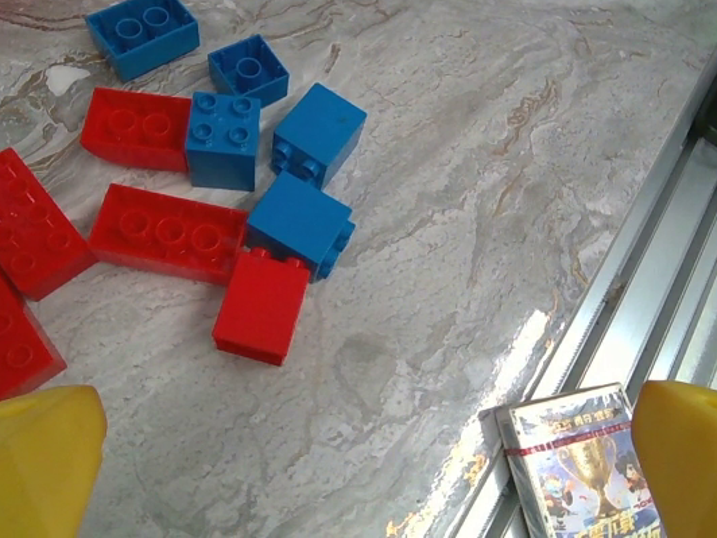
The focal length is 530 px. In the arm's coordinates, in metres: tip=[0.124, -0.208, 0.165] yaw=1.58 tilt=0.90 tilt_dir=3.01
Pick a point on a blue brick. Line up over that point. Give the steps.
Blue brick: pixel (146, 31)
Spot straight below the gripper: (302, 443)
Gap right in the image ≈ -0.096 m
Gap up in the image ≈ 0.202 m
Image right, in the arm's axes = (cos(yaw), sin(yaw)) = (cos(1.58), sin(1.58)) = (-0.009, 1.000)
Image up, in the arm's axes = (-sin(yaw), cos(yaw)) = (-1.000, -0.009)
Move = gap right * image right + gap up * image up = -0.096 * (-0.009, 1.000) + 0.202 * (-1.000, -0.009) = (-0.201, -0.098) m
New position = tip + move = (0.124, -0.208) + (-0.201, -0.098) = (-0.077, -0.306) m
Distance to move = sqrt((-0.201)^2 + (-0.098)^2) = 0.224 m
Lined up before moving (within 0.02 m)? 0.224 >= 0.02, so no
